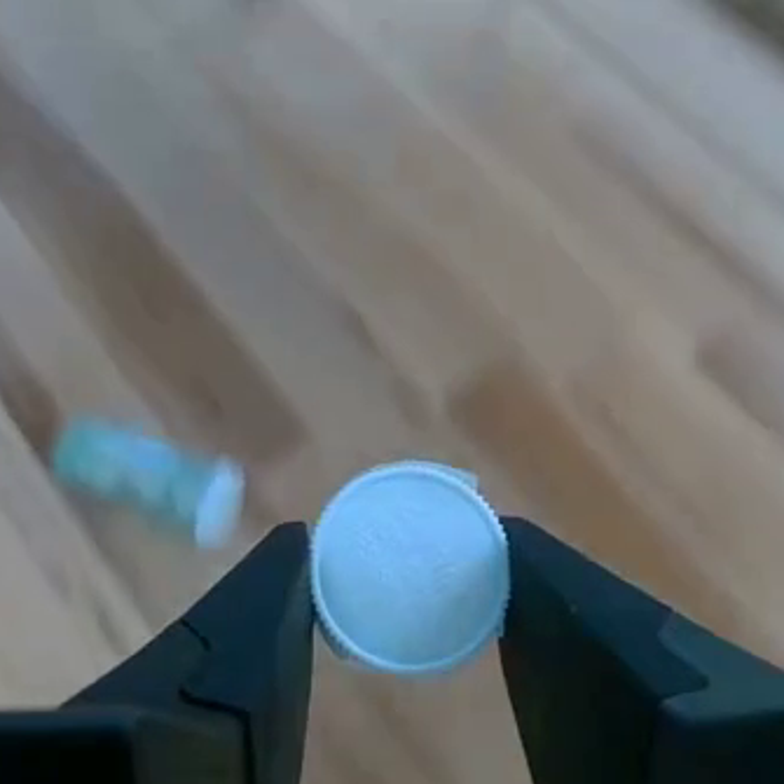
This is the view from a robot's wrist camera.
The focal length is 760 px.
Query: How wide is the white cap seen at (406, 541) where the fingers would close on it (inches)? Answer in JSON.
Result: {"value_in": 0.9}
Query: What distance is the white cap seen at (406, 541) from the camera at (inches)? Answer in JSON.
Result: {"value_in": 3.6}
